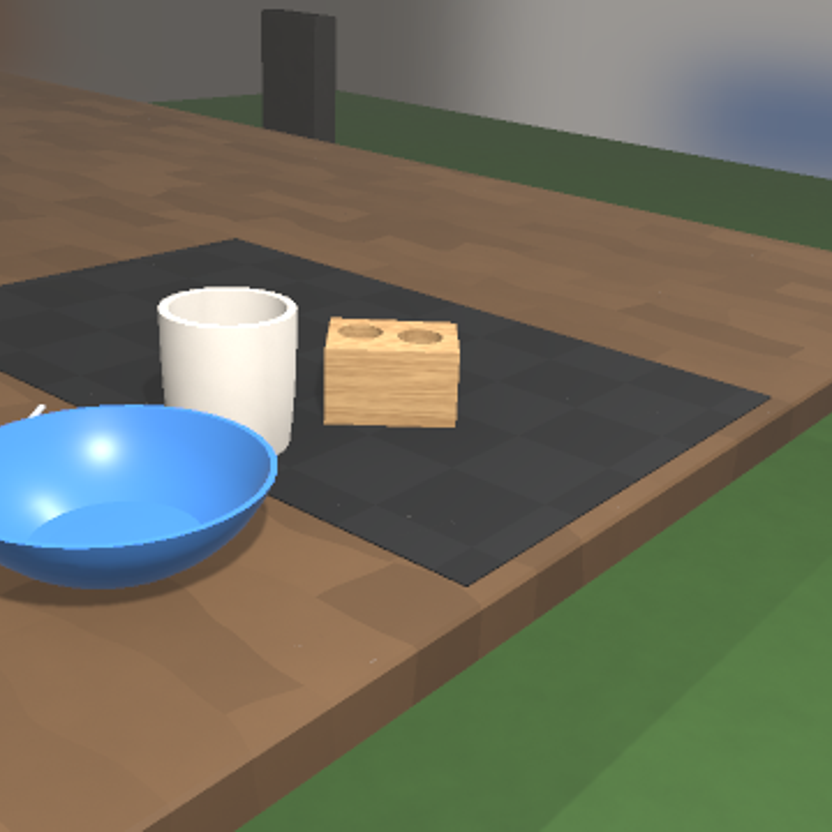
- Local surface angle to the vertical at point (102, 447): 36°
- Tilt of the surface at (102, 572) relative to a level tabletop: 53°
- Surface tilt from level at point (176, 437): 59°
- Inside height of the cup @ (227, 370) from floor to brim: 7.1 centimetres
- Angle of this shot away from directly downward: 67°
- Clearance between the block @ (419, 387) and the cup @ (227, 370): 2.0 centimetres
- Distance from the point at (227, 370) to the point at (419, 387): 11.5 centimetres
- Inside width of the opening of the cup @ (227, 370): 5.9 centimetres
